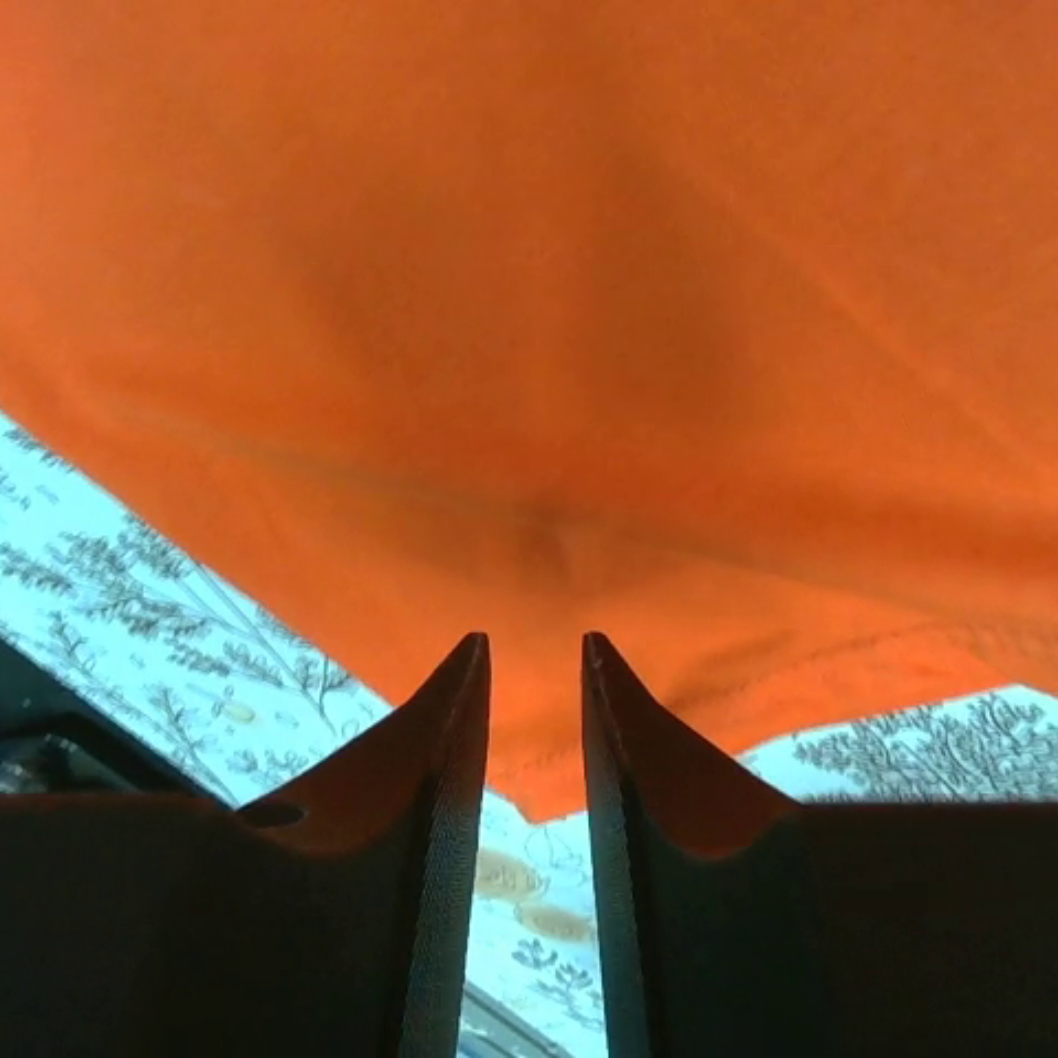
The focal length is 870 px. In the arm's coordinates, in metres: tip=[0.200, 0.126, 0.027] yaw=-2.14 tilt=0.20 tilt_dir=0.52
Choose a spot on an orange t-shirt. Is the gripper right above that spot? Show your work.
Orange t-shirt: at (783, 347)
Going straight down, the gripper lands at: (552, 571)
Gap right in the picture ≈ 0.033 m
Gap up in the picture ≈ 0.053 m
Picture right, in the arm's axes = (cos(yaw), sin(yaw)) = (cos(-2.14), sin(-2.14)) = (-0.539, -0.842)
Picture up, in the arm's axes = (-sin(yaw), cos(yaw)) = (0.842, -0.539)
Move = gap right × picture right + gap up × picture up = 0.033 × (-0.539, -0.842) + 0.053 × (0.842, -0.539) = (0.027, -0.056) m
New position = tip + move = (0.200, 0.126) + (0.027, -0.056) = (0.227, 0.070) m
Distance to move = √(0.027² + (-0.056)²) = 0.062 m
Lined up (within 0.02 m)? 0.062 ≥ 0.02, so no
